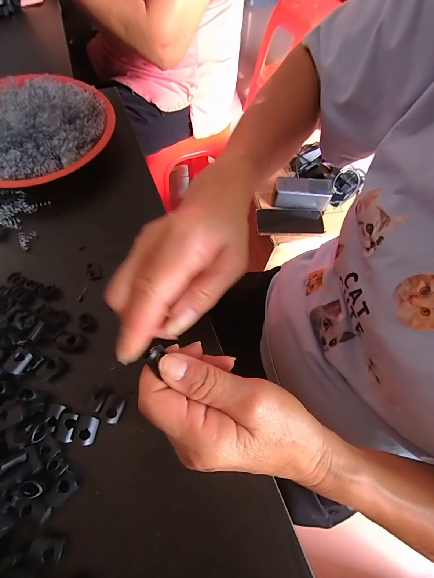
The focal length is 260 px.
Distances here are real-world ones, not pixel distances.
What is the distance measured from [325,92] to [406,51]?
7.0cm

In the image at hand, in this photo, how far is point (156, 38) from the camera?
0.549 metres

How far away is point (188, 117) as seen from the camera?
2.425 feet

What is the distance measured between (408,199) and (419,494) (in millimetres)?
200

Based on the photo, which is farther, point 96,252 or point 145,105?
point 145,105

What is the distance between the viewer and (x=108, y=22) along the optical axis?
55.0 centimetres

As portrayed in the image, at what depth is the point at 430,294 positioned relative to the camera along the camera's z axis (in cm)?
18.7

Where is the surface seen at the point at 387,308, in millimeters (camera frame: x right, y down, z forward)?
(130, 18, 209)

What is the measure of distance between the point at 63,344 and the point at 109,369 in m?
0.046

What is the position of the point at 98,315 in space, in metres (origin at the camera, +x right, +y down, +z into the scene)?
(-0.112, 0.028, 0.235)

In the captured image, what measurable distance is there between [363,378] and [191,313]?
18.6 cm

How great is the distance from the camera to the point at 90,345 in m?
0.227

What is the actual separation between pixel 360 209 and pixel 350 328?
0.110m

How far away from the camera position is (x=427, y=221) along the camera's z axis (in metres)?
0.191

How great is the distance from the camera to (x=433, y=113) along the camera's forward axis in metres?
0.194

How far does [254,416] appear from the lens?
135 mm

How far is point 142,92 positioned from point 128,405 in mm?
741

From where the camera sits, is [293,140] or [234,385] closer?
[234,385]

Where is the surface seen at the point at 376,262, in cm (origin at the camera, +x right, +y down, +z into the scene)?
(12.3, -1.7, 21.5)

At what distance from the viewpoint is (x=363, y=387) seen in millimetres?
246

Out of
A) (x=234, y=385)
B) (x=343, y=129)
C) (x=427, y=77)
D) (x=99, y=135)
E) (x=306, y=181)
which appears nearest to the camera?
(x=234, y=385)

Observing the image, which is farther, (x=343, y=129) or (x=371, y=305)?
(x=343, y=129)

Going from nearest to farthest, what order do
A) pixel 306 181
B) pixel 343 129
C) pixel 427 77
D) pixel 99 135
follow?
pixel 427 77
pixel 343 129
pixel 99 135
pixel 306 181
